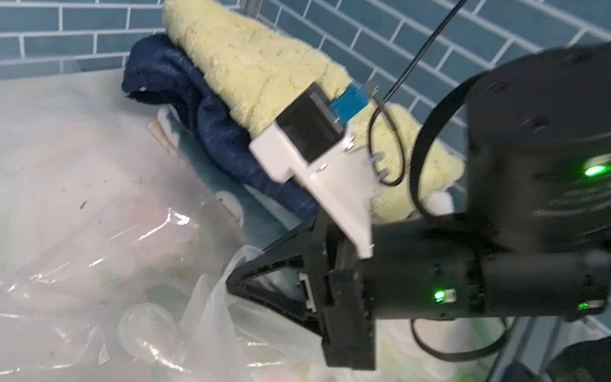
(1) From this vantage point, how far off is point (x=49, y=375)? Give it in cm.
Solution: 24.4 cm
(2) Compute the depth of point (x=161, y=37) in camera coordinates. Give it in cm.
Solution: 42.4 cm
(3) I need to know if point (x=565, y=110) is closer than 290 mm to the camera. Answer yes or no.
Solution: yes
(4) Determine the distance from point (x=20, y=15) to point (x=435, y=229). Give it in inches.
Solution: 23.4 in
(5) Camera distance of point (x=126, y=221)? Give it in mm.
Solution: 379 mm
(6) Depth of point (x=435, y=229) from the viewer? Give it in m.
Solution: 0.223 m
